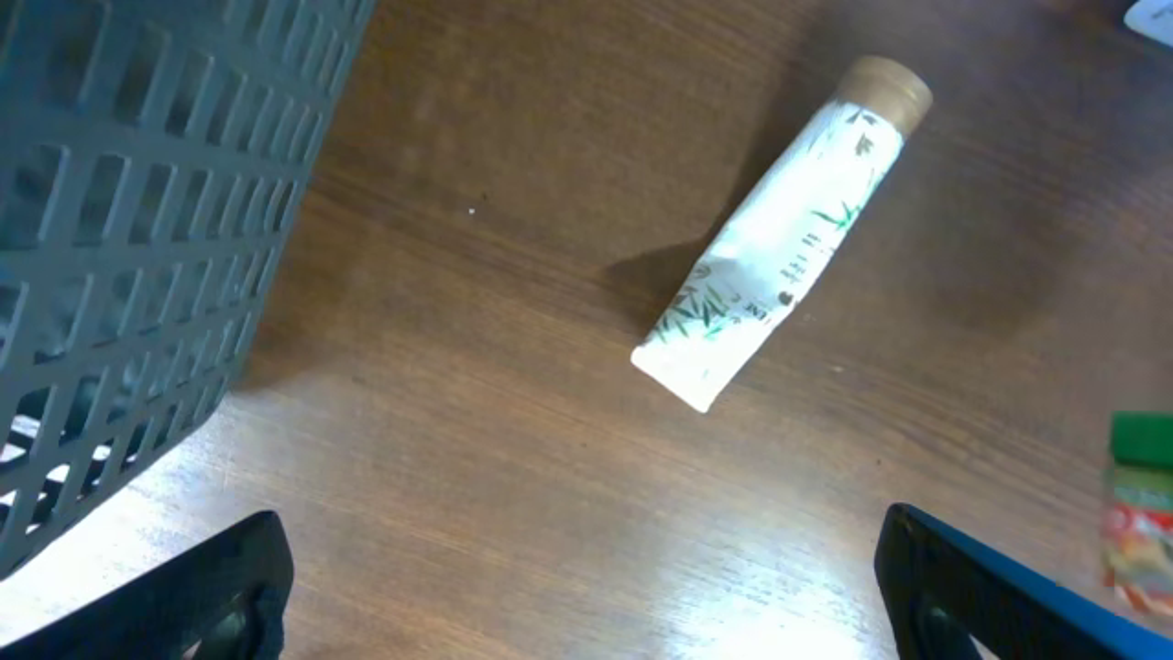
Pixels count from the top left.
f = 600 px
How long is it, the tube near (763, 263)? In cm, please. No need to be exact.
21 centimeters
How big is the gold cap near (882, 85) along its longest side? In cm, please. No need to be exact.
5 centimeters
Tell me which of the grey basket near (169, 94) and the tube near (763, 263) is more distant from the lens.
the tube
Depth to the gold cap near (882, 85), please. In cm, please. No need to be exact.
30 centimeters
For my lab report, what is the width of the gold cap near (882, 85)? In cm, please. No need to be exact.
3 centimeters
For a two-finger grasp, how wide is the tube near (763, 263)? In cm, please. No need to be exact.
6 centimeters
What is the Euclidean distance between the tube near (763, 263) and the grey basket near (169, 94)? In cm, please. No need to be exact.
28 centimeters
